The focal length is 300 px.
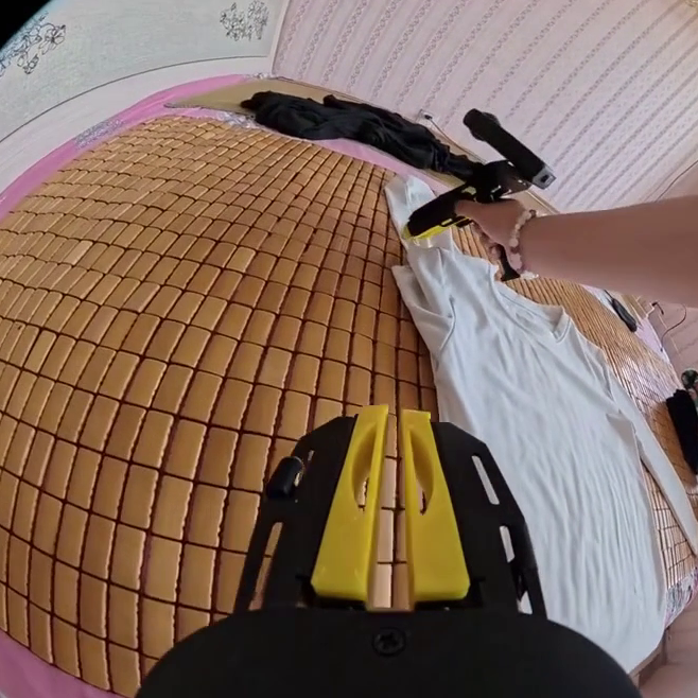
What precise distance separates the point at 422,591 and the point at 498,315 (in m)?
0.499

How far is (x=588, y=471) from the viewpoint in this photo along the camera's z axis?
1.111 feet

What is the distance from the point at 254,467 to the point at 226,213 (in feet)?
1.191

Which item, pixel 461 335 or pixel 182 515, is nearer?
pixel 182 515

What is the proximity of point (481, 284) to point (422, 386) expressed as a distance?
28.8 centimetres

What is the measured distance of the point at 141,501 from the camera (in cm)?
17.7

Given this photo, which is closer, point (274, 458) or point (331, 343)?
point (274, 458)

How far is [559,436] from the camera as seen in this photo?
0.359 meters

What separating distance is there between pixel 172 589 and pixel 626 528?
0.636 meters

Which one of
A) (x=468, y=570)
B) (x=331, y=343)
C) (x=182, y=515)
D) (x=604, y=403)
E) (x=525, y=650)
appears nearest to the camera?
(x=525, y=650)

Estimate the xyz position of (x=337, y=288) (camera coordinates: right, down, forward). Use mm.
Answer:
(-15, -77, 379)

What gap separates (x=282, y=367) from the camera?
0.936ft

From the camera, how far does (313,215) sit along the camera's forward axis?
470 mm

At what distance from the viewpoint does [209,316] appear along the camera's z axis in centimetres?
29.6

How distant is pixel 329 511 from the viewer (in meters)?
0.072

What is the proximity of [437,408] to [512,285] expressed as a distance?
1.418ft

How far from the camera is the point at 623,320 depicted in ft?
3.118

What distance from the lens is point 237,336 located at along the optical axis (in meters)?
0.291

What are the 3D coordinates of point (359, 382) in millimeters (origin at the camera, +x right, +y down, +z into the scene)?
(10, 33, 302)

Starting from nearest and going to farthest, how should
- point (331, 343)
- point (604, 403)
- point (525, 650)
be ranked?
1. point (525, 650)
2. point (331, 343)
3. point (604, 403)

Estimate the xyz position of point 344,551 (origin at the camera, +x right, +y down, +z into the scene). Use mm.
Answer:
(-3, 48, 61)

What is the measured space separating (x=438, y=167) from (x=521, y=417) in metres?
0.939
